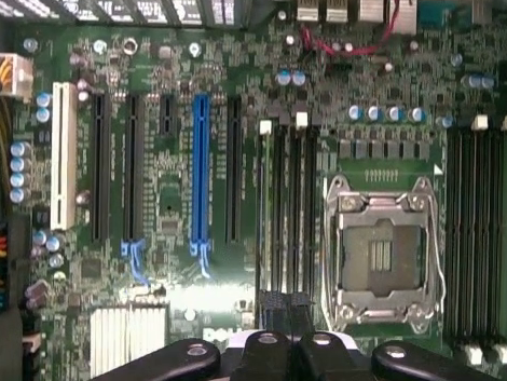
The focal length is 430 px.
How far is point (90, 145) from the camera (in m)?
0.266
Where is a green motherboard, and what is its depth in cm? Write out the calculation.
Pixel: (278, 119)
Edge pixels: (28, 212), (448, 188)
Size in pixels = sqrt((448 - 28)^2 + (212 - 188)^2) = 421 px
Actual size ≈ 27.1 cm
Distance = focal length * actual size / size in pixels = 430 * 27.1 / 421 = 27.7 cm
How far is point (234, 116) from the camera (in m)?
0.265
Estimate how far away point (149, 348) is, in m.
0.260
